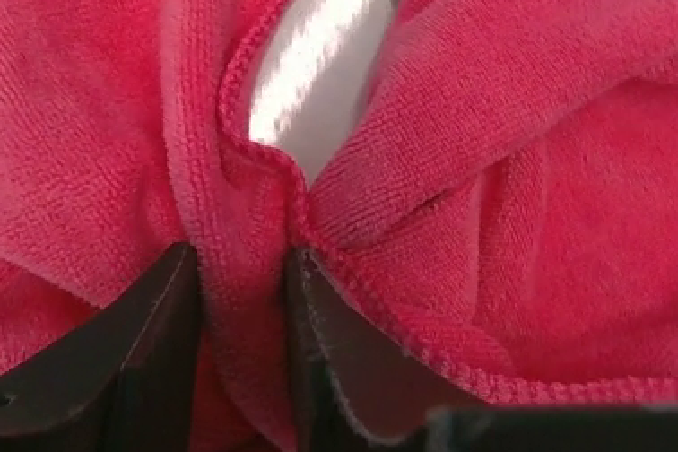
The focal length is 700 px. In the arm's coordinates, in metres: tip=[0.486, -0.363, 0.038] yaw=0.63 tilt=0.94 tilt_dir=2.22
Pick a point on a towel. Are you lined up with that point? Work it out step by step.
Towel: pixel (582, 196)
Going straight down, the gripper lands at: (241, 259)
Error right in the picture ≈ 0.079 m
Error up in the picture ≈ 0.014 m
Picture right, in the arm's axes = (cos(yaw), sin(yaw)) = (cos(0.63), sin(0.63)) = (0.808, 0.589)
Picture up, in the arm's axes = (-sin(yaw), cos(yaw)) = (-0.589, 0.808)
Move = error right · picture right + error up · picture up = 0.079 · (0.808, 0.589) + 0.014 · (-0.589, 0.808) = (0.056, 0.058) m
Target = tip + move = (0.486, -0.363) + (0.056, 0.058) = (0.542, -0.305) m
Length of the move = √(0.056² + 0.058²) = 0.081 m
Lined up (within 0.02 m)? 0.081 ≥ 0.02, so no
